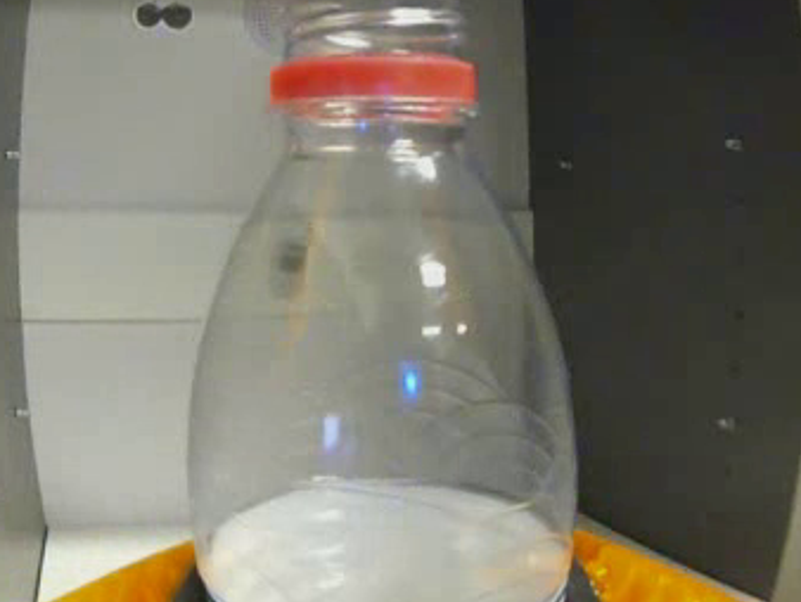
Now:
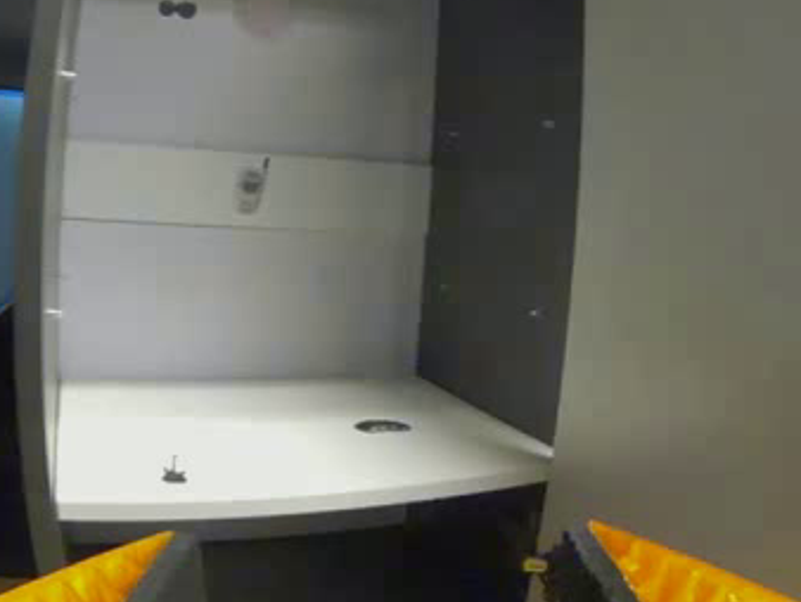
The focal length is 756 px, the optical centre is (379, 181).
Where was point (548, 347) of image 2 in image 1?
[769, 460]
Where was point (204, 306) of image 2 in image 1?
[239, 430]
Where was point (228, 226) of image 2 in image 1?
[262, 317]
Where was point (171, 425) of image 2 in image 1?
out of view
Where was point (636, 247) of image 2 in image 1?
out of view
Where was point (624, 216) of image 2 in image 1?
out of view
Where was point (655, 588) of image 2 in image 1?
on the gripper
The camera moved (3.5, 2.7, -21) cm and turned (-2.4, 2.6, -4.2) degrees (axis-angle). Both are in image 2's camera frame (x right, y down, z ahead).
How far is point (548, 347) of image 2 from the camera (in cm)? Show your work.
Match in image 1: (769, 460)
Lens distortion: too large to triangulate
Estimated depth ≈ 53.9 cm
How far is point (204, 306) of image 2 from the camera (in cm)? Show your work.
Match in image 1: (239, 430)
Lens distortion: too large to triangulate
Estimated depth ≈ 66.8 cm
